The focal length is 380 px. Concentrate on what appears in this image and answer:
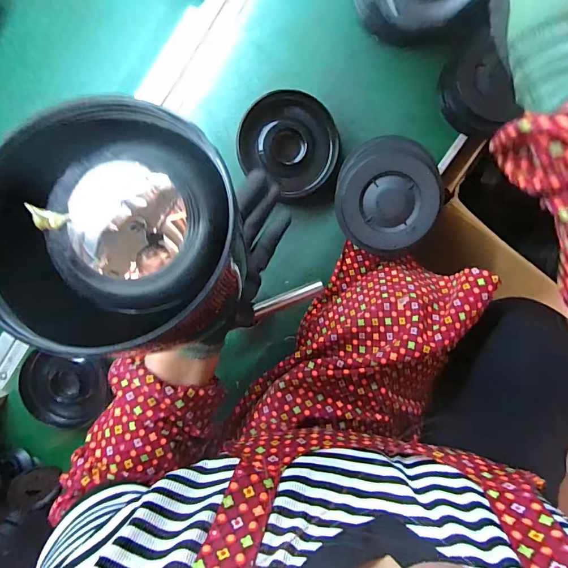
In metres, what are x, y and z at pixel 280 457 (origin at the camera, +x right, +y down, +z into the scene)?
(-0.003, 0.140, 0.308)

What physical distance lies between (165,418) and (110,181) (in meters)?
0.242

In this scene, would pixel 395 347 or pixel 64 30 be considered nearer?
pixel 395 347

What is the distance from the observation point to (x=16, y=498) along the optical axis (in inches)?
20.67

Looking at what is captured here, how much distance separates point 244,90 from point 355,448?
44.3cm

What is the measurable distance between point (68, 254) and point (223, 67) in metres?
0.408

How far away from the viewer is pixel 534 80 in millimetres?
275

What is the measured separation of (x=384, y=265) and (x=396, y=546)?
12.57 inches

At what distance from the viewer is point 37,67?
49.8cm

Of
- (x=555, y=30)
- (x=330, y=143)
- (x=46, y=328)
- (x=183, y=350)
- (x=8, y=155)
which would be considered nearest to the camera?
(x=8, y=155)

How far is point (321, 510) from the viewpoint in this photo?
272 millimetres

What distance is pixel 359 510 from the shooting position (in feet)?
0.905

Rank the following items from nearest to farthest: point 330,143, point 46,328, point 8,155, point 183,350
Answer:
1. point 8,155
2. point 46,328
3. point 183,350
4. point 330,143

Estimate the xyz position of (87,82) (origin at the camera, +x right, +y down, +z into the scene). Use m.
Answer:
(-0.262, -0.269, 0.507)

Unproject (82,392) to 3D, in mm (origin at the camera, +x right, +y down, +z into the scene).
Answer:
(-282, 152, 531)

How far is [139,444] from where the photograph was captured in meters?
0.364

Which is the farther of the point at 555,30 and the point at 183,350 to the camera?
the point at 183,350

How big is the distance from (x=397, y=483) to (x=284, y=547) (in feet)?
0.333

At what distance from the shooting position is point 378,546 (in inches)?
9.93

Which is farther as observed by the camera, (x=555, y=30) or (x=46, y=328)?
(x=555, y=30)

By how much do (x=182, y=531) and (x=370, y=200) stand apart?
0.367m

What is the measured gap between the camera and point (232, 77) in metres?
0.499

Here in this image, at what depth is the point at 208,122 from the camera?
19.72 inches
